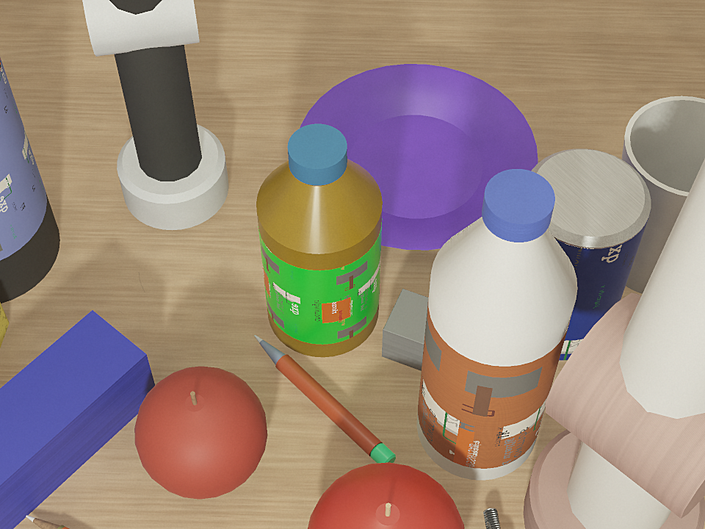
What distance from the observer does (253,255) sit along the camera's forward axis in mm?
743

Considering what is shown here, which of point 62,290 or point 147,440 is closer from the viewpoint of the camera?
point 147,440

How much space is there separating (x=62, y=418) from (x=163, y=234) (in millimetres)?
166

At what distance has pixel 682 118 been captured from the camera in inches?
26.76

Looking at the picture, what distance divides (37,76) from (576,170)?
16.00 inches

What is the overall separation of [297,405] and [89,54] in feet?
1.059

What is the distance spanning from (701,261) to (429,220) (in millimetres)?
325

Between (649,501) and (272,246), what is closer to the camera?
(649,501)

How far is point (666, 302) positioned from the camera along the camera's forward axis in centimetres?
46.4

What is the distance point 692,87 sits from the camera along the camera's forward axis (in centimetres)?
82.6

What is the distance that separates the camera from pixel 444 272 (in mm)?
545

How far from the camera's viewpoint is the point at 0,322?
698mm

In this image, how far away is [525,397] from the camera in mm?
584

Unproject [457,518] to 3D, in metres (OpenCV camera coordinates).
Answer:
(0.052, 0.125, 0.584)

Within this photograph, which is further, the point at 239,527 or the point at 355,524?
the point at 239,527

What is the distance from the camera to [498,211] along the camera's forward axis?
19.63 inches

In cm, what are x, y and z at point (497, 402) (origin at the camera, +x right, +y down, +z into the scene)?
(7.1, 6.8, 58.2)
